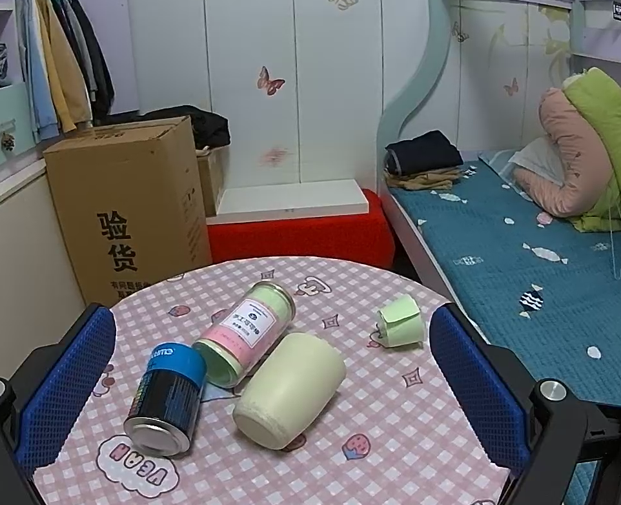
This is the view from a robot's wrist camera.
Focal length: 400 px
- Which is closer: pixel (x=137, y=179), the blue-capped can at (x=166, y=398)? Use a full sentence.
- Between the blue-capped can at (x=166, y=398) and pixel (x=137, y=179), the nearer to the camera turns out to be the blue-capped can at (x=166, y=398).
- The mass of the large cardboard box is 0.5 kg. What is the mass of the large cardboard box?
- The large cardboard box has a mass of 0.5 kg.
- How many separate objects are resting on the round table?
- Four objects
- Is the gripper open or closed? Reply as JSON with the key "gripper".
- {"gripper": "open"}
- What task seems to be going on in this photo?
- The gripper seems to be about to pick up one of the containers on the table.
